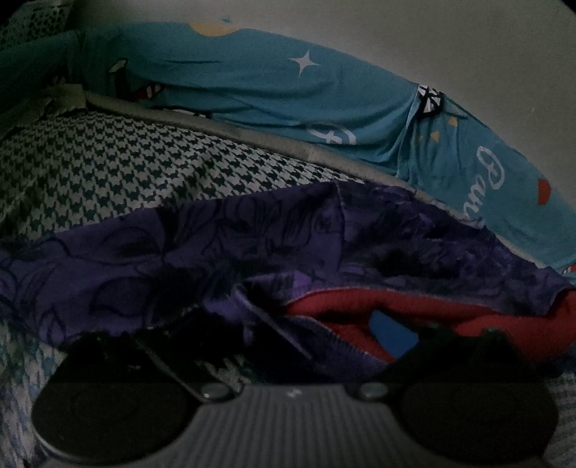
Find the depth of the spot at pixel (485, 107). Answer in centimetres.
The distance from the camera to the spot at pixel (485, 107) is 36.8 centimetres.
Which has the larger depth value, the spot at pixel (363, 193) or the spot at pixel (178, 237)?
Of the two, the spot at pixel (363, 193) and the spot at pixel (178, 237), the farther is the spot at pixel (363, 193).
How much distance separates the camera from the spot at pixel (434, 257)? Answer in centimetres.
The spot at pixel (434, 257) sits 23.6 centimetres from the camera.
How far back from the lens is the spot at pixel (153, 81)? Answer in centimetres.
From the lens, the spot at pixel (153, 81) is about 35.0 centimetres away.
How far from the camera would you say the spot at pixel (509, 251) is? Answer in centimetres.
The estimated depth of the spot at pixel (509, 251) from the camera is 34.7 centimetres.
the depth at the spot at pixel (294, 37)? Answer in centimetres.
The camera sees the spot at pixel (294, 37) at a depth of 36.5 centimetres.
